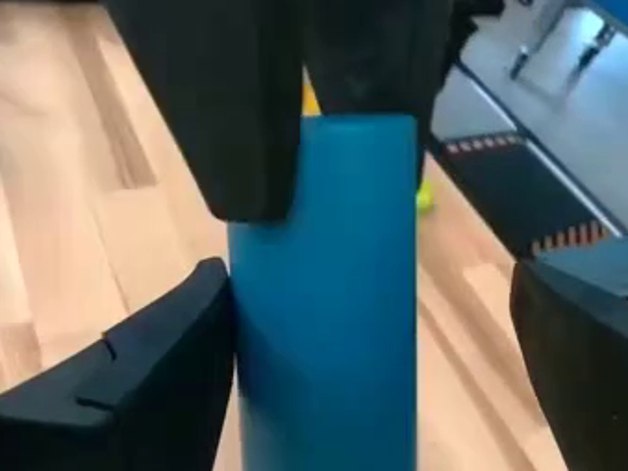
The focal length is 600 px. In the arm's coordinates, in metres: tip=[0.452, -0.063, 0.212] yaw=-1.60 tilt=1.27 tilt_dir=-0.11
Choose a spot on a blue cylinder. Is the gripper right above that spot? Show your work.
Blue cylinder: pixel (321, 264)
Going straight down, the gripper lands at: (376, 292)
Offset right in the picture ≈ -0.016 m
Offset up in the picture ≈ -0.014 m (measured in the arm's xy plane; from this camera angle, the point appears above the landing spot)
Picture right, in the arm's axes = (cos(yaw), sin(yaw)) = (cos(-1.60), sin(-1.60)) = (-0.029, -1.000)
Picture up, in the arm's axes = (-sin(yaw), cos(yaw)) = (1.000, -0.029)
Move = offset right · picture right + offset up · picture up = -0.016 · (-0.029, -1.000) + (-0.014) · (1.000, -0.029) = (-0.014, 0.016) m
New position = tip + move = (0.452, -0.063) + (-0.014, 0.016) = (0.438, -0.047) m
Distance to move = √((-0.014)² + 0.016²) = 0.021 m
Lined up (within 0.02 m)? 0.021 ≥ 0.02, so no
